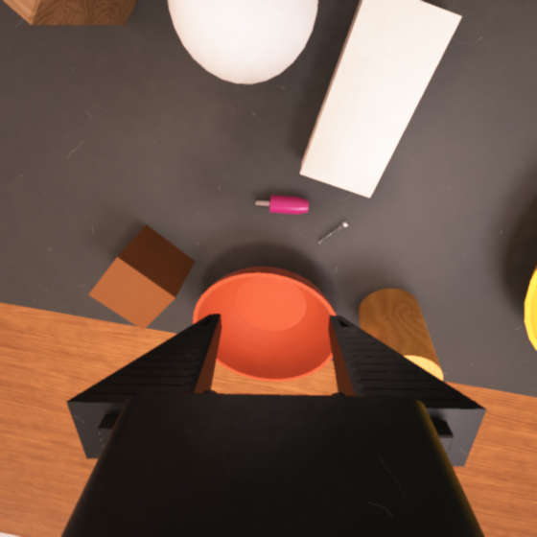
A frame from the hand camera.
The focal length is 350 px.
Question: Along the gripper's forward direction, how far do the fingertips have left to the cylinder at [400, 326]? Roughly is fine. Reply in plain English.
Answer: About 3 inches.

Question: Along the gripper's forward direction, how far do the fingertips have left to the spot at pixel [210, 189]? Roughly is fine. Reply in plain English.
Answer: About 5 inches.

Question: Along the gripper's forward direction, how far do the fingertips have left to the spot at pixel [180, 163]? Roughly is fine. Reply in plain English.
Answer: About 5 inches.

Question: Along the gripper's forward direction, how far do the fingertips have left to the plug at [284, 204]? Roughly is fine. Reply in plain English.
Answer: About 4 inches.

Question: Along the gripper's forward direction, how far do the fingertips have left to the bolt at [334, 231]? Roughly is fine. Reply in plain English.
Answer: About 4 inches.

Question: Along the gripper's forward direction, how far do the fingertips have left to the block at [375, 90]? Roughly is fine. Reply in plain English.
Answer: About 3 inches.

